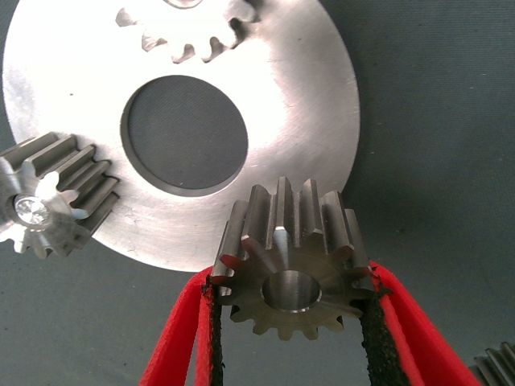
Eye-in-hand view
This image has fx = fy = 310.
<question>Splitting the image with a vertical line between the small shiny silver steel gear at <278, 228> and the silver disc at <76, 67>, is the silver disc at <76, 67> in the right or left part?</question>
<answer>left</answer>
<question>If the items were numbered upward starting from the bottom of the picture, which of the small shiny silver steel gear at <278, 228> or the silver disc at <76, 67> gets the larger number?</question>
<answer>the silver disc</answer>
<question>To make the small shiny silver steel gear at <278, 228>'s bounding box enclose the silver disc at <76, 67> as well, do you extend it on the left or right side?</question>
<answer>left</answer>
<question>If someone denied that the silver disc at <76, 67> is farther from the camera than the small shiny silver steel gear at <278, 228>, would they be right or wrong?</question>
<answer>wrong</answer>
